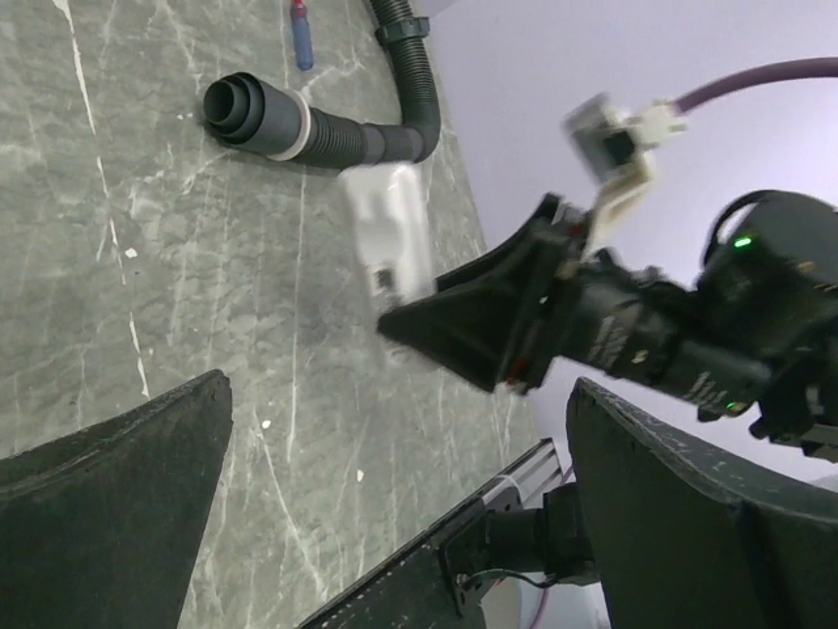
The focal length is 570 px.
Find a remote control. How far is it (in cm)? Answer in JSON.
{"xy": [390, 236], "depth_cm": 32.3}
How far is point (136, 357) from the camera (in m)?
0.33
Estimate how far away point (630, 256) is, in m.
0.80
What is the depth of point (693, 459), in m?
0.09
